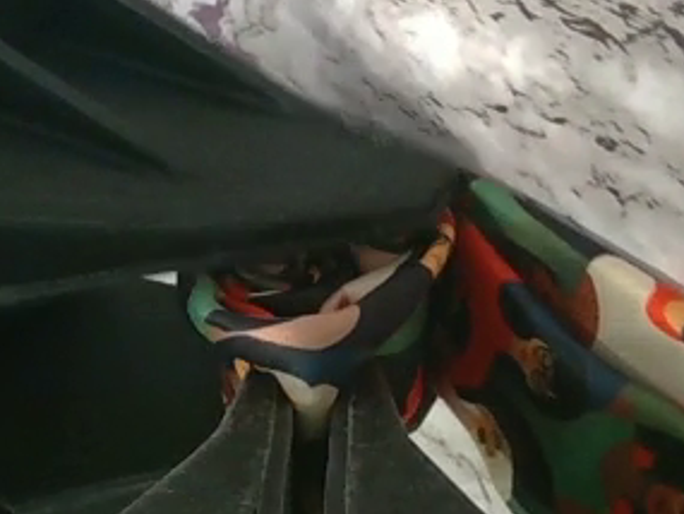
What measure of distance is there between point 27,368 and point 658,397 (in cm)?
11.3

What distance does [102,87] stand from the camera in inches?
5.83

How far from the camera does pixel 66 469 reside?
15.9 cm

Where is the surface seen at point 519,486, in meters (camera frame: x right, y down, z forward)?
(0.027, 0.035, 0.144)

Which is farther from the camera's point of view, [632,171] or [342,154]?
[342,154]

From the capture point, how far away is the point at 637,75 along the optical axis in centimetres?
11.2

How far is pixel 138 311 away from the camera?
7.32 inches

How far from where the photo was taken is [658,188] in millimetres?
116

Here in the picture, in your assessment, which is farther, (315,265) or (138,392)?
(138,392)

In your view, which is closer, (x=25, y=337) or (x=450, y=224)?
(x=450, y=224)

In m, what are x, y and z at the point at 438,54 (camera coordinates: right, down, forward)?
(0.015, -0.031, 0.142)

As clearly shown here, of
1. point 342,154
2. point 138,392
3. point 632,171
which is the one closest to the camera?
point 632,171

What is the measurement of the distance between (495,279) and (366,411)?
33 mm

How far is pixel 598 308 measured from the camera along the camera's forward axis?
0.12 metres

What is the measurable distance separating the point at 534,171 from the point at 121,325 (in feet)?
0.29

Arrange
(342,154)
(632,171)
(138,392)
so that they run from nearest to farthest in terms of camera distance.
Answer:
(632,171)
(342,154)
(138,392)

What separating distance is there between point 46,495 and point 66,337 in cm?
3.5

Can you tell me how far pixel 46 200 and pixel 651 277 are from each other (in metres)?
0.08

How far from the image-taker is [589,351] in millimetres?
126

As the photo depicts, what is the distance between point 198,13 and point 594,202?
0.11 metres

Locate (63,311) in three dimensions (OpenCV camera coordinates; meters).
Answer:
(-0.054, 0.011, 0.186)

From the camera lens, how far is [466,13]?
0.440ft

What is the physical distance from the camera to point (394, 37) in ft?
0.49
